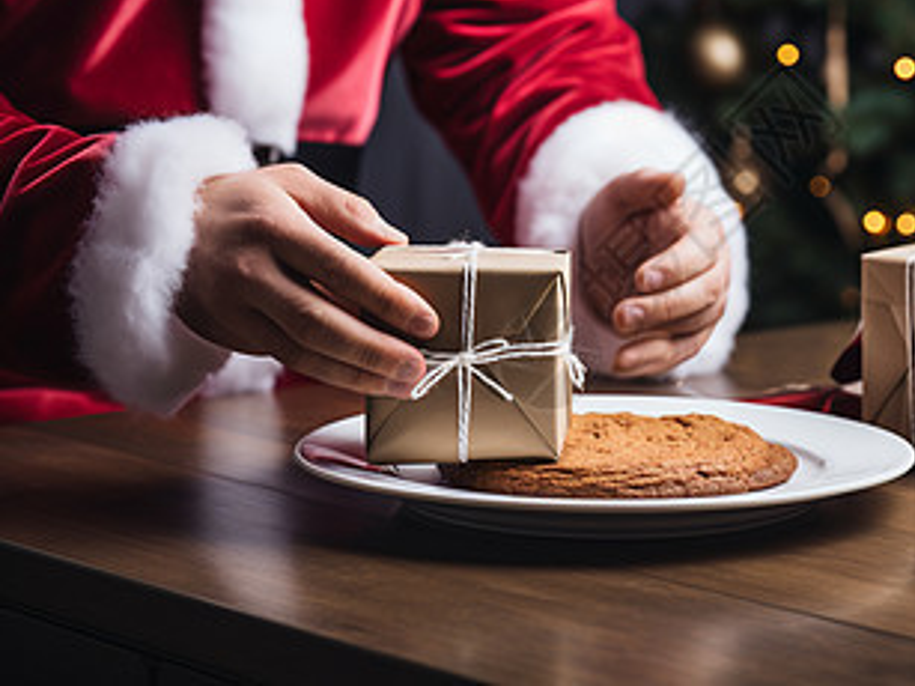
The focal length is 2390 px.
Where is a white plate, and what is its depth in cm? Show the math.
Position in the image: (713, 514)
Edges: (302, 466), (910, 466)
Apparent span = 910 - 302 = 608 px
Physical span ≈ 26.9 cm
Distance = focal length · physical span / apparent span = 2390 · 26.9 / 608 = 105.7 cm
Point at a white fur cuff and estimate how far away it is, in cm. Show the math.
Position in the image: (150, 260)
Edges: (126, 404), (171, 120)
Apparent span = √((171 - 126)² + (404 - 120)²) = 288 px
Physical span ≈ 13.7 cm
Distance = focal length · physical span / apparent span = 2390 · 13.7 / 288 = 113.7 cm
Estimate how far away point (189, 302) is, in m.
1.12
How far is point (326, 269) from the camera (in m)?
1.05
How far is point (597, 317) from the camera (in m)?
1.41
